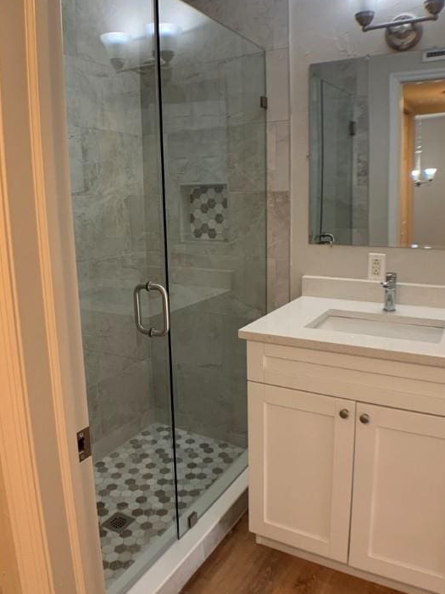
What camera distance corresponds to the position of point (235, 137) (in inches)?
93.2

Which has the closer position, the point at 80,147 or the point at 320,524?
the point at 320,524

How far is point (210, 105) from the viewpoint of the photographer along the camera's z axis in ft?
7.50

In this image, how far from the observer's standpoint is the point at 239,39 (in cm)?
226

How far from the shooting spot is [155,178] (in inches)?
84.0

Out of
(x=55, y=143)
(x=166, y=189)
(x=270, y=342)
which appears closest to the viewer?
(x=55, y=143)

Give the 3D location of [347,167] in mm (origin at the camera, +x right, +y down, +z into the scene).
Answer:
(535, -551, 2154)

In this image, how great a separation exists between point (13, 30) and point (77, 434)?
66cm

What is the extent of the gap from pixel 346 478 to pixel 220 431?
0.92 meters

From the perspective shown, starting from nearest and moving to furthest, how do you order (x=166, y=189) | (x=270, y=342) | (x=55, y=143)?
(x=55, y=143) → (x=270, y=342) → (x=166, y=189)

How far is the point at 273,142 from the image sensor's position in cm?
235

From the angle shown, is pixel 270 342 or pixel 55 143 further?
pixel 270 342

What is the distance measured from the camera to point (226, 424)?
8.34 feet

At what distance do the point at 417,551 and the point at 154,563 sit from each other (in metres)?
0.92

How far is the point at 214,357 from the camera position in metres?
2.49

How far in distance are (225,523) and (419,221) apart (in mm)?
1481

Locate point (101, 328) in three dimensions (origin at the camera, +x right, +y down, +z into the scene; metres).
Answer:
(-0.56, 0.15, 2.33)

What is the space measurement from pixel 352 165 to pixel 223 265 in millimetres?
745

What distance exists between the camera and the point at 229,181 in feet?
7.88

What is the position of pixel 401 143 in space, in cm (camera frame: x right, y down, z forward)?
(71, -61, 202)

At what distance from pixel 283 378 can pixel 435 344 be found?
52cm

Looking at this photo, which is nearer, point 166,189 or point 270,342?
point 270,342

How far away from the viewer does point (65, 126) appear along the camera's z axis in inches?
33.4
